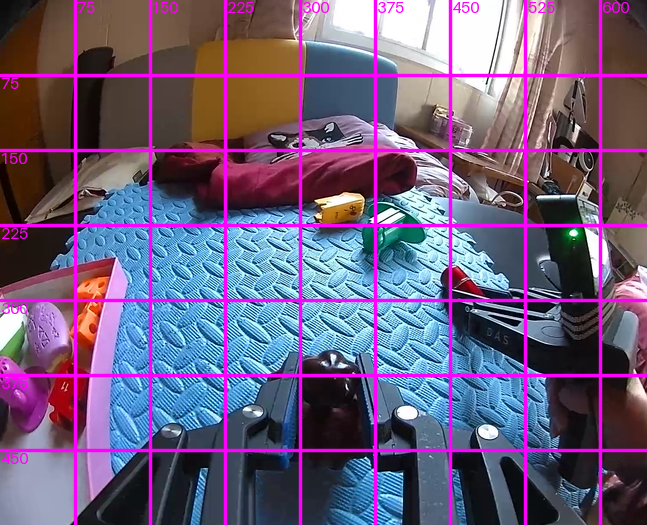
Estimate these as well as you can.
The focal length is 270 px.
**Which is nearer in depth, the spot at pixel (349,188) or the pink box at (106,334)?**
Weighing the spot at pixel (349,188) against the pink box at (106,334) for camera distance, the nearer is the pink box at (106,334).

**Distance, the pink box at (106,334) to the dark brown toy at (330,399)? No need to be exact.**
Taking depth into account, the pink box at (106,334) and the dark brown toy at (330,399) are 0.16 m apart.

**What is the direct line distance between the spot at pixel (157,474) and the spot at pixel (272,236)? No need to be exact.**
The Euclidean distance from the spot at pixel (157,474) to the spot at pixel (272,236) measures 0.25 m.

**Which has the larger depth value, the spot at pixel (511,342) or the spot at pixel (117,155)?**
For the spot at pixel (511,342) versus the spot at pixel (117,155), the deeper object is the spot at pixel (117,155).

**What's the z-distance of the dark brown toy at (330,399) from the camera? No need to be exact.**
Measured from the camera, the dark brown toy at (330,399) is 0.10 m away.

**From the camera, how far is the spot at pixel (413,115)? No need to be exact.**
The z-distance from the camera to the spot at pixel (413,115) is 1.23 m.

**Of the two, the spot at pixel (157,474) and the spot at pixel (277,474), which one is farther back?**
Of the spot at pixel (157,474) and the spot at pixel (277,474), the more remote from the camera is the spot at pixel (277,474).

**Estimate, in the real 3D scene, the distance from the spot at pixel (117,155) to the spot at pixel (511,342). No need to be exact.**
The spot at pixel (117,155) and the spot at pixel (511,342) are 0.86 m apart.

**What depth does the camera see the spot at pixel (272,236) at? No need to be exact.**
Seen from the camera, the spot at pixel (272,236) lies at a depth of 0.28 m.

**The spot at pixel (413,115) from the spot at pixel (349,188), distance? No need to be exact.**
The Euclidean distance from the spot at pixel (413,115) to the spot at pixel (349,188) measures 1.20 m.

